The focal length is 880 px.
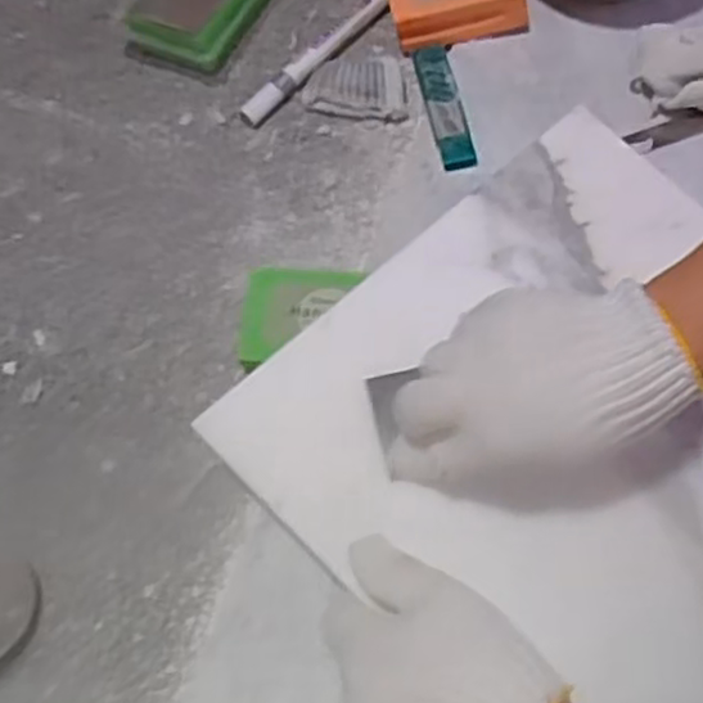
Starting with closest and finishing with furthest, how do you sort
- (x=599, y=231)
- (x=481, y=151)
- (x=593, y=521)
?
(x=593, y=521) < (x=599, y=231) < (x=481, y=151)

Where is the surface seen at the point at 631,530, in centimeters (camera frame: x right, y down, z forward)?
(14.6, 9.3, 43.8)

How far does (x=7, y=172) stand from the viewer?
62.1cm

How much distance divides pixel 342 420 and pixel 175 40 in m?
0.309

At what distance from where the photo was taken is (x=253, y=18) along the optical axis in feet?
2.135

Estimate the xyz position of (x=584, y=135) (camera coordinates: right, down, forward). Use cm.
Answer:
(14.5, -13.4, 53.1)

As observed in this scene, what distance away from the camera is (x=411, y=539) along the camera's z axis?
447 mm

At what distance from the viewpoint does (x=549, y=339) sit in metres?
0.385

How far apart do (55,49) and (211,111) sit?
125 mm

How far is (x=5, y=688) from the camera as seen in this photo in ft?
1.540

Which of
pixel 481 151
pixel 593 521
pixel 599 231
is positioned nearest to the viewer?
pixel 593 521

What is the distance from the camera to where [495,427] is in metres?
0.384

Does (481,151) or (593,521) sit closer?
(593,521)

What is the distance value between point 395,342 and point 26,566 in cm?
22.5

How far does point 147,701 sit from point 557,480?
23.4 cm

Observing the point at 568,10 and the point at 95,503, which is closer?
the point at 95,503

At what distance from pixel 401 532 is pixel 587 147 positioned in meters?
0.262

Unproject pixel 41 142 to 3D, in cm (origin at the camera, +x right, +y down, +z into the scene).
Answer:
(-19.8, -13.7, 62.9)

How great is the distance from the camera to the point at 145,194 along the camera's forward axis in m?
0.601

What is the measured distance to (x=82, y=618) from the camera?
482 mm

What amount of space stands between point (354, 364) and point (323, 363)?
0.63 inches

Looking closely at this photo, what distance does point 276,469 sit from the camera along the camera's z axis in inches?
17.94

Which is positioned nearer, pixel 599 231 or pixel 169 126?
pixel 599 231
